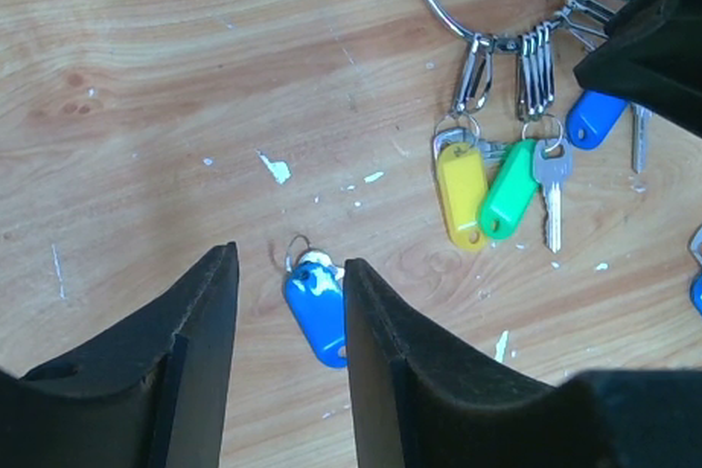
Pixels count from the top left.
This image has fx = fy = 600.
Q1. If a scanner read this picture from top to bottom, which of the blue-tagged key at pixel column 596, row 112 or the blue key at pixel column 312, row 290 would get scanned last?
A1. the blue key

Q2. A vertical line sweeps across the photo from left to right. Which does it reach last, the blue-tagged key at pixel column 596, row 112 or the blue key at pixel column 312, row 290?
A2. the blue-tagged key

Q3. To push the green key at pixel column 515, row 186 away from the blue key at pixel column 312, row 290, which side of the green key at pixel column 515, row 186 does my hand go on, right or left, from the camera's view?
A3. left

